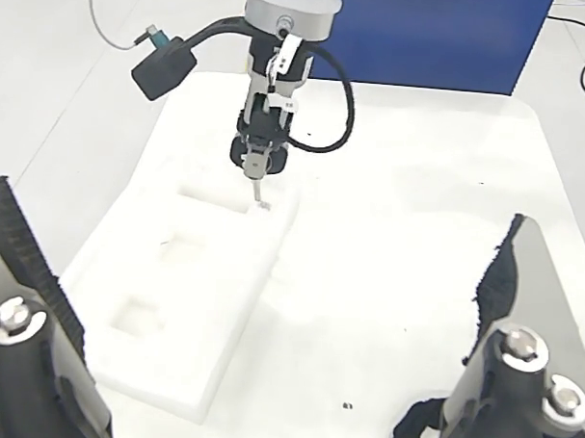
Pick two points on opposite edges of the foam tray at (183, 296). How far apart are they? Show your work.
Real size ~ 20.8 cm
Opposite edges: (114, 204), (269, 275)
Size in pixels = sqrt((269 - 114)**2 + (275 - 204)**2) = 170 px
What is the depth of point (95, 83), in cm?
180.1
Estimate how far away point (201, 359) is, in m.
0.433
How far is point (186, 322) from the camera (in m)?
0.462
